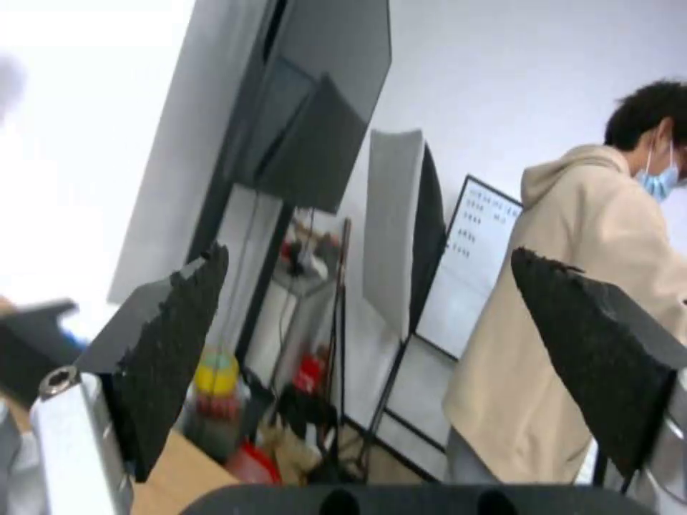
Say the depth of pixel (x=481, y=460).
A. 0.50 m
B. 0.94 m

B

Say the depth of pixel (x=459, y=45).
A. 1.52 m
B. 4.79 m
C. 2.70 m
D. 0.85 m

C

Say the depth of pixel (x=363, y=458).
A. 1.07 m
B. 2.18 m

B

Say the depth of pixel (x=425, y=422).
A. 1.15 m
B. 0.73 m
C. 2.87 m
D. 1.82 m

C

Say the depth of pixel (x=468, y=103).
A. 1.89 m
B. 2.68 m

B

